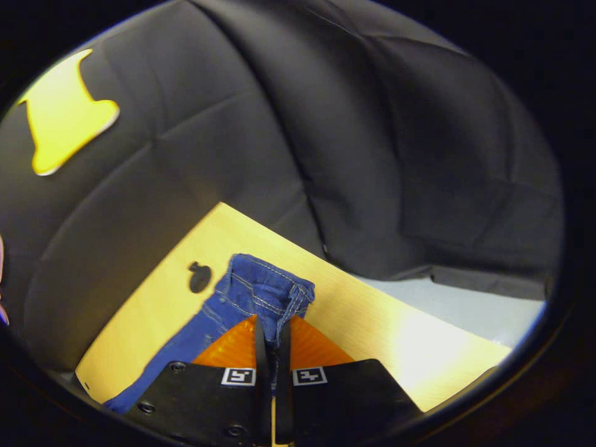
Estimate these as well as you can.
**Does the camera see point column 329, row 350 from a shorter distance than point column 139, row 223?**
yes

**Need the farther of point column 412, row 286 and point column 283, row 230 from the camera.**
point column 412, row 286

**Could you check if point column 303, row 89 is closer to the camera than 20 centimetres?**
no

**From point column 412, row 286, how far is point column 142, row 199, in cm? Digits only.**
107.9

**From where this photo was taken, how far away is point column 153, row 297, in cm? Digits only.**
26.7

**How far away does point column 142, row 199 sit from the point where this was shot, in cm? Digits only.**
26.3

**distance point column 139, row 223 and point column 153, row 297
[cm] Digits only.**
15.7

